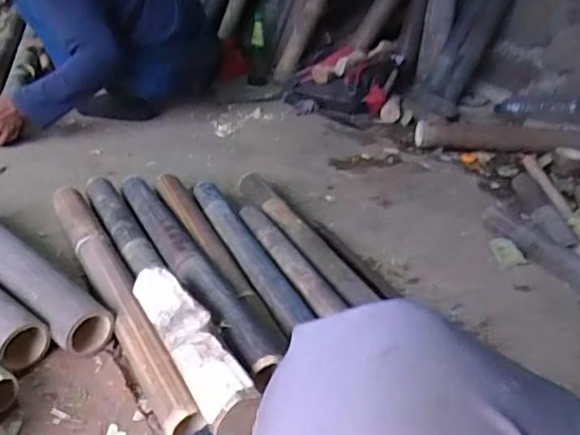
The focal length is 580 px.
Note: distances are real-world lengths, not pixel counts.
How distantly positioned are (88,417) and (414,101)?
47.24 inches

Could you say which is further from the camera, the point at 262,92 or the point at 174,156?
the point at 262,92

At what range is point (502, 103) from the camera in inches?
66.01

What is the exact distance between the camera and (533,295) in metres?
1.007

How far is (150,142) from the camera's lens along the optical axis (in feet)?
4.783

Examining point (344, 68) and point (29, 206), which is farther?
point (344, 68)

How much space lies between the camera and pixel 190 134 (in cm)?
152.6

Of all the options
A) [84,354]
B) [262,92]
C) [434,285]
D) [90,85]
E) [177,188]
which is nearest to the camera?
[84,354]

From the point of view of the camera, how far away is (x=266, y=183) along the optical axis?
1.236 metres

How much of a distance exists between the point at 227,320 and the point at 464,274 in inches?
19.21

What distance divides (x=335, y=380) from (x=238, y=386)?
51.1 centimetres

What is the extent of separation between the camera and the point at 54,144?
140.2 centimetres

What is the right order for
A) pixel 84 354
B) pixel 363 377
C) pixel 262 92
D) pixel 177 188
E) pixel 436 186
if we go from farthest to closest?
pixel 262 92 → pixel 436 186 → pixel 177 188 → pixel 84 354 → pixel 363 377

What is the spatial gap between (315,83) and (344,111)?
0.133m

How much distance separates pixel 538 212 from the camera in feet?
3.879

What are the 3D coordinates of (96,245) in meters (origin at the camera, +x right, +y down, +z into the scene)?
(-0.329, 0.048, 0.980)

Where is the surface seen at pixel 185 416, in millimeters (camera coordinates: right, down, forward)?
(-127, 242, 696)

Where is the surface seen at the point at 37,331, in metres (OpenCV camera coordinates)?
(-0.348, 0.157, 0.791)

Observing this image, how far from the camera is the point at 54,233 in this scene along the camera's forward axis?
1095mm

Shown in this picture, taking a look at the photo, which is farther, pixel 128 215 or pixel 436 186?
pixel 436 186

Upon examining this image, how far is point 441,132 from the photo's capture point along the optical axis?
146.6 centimetres

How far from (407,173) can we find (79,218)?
2.455ft

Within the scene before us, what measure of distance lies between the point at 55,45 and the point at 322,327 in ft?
4.938
